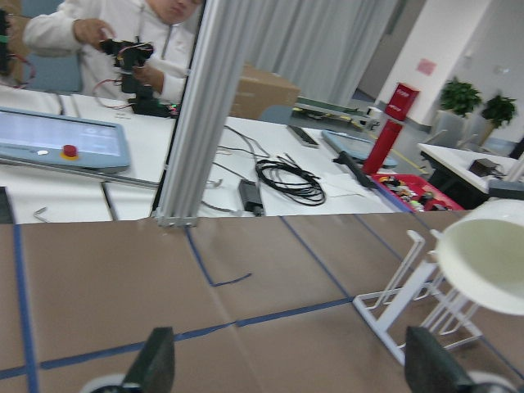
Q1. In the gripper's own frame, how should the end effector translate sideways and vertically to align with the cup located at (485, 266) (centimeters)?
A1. right by 20.7cm; down by 3.5cm

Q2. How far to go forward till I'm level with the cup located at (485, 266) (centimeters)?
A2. 21.7cm

